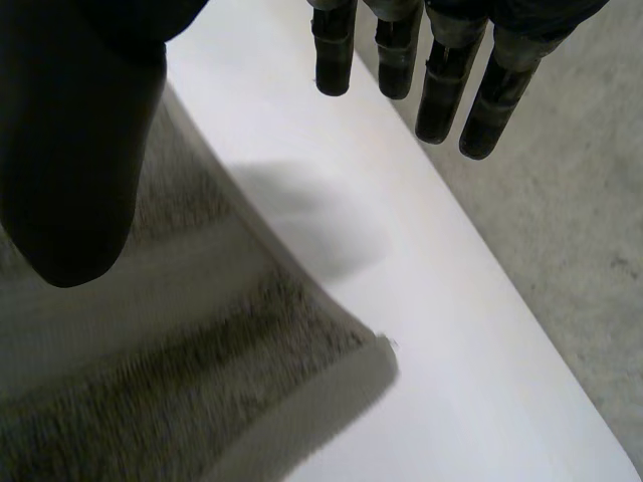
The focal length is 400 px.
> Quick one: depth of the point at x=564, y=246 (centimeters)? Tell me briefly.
The depth is 44.7 centimetres.
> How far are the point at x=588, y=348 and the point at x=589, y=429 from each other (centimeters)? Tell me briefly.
Around 8.6 centimetres.
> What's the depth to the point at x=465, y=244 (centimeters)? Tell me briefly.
I'd estimate 46.2 centimetres.
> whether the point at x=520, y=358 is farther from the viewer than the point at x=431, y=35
no
